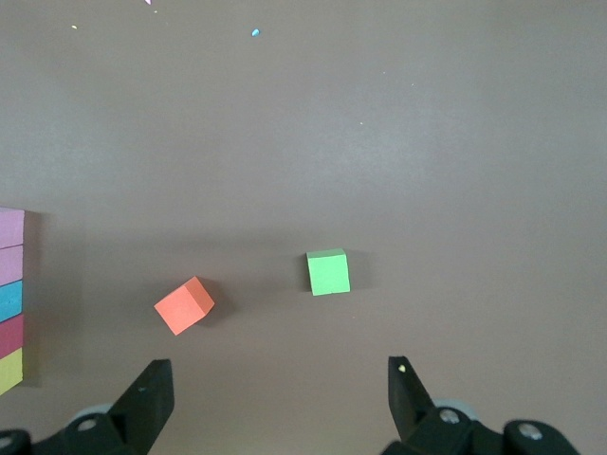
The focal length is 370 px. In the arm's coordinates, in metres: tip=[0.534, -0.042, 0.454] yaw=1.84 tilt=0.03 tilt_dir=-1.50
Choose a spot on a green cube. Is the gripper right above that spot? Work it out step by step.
Green cube: at (327, 265)
Spot straight below the gripper: (305, 234)
Offset right in the image ≈ 0.035 m
Offset up in the image ≈ -0.041 m
Image right, in the arm's axes = (cos(yaw), sin(yaw)) = (cos(1.84), sin(1.84)) = (-0.266, 0.964)
Image up, in the arm's axes = (-sin(yaw), cos(yaw)) = (-0.964, -0.266)
Move = offset right × image right + offset up × image up = 0.035 × (-0.266, 0.964) + (-0.041) × (-0.964, -0.266) = (0.030, 0.045) m
Target = tip + move = (0.534, -0.042) + (0.030, 0.045) = (0.564, 0.003) m
Distance to move = √(0.030² + 0.045²) = 0.054 m
Lined up (within 0.02 m)? 0.054 ≥ 0.02, so no
